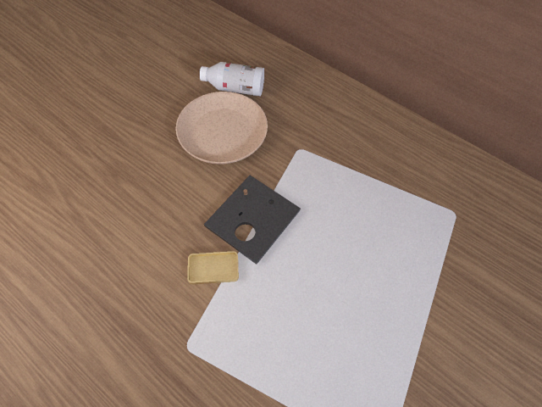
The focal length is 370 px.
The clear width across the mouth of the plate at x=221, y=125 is 18.1 centimetres.
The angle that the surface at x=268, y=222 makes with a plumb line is 90 deg.
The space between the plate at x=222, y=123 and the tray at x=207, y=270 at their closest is 17.8 centimetres.
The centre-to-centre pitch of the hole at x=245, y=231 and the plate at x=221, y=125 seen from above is 23.7 centimetres.
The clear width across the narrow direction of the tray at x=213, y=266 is 4.6 centimetres.
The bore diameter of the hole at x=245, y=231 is 3.7 centimetres.
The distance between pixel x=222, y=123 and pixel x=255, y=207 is 21.7 centimetres.
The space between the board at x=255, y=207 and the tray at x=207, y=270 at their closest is 0.6 centimetres.
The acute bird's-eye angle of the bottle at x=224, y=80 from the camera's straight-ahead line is 83 deg.
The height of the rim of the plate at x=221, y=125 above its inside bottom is 1.9 centimetres.
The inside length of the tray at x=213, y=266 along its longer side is 8.0 centimetres.
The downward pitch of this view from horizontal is 62 deg.
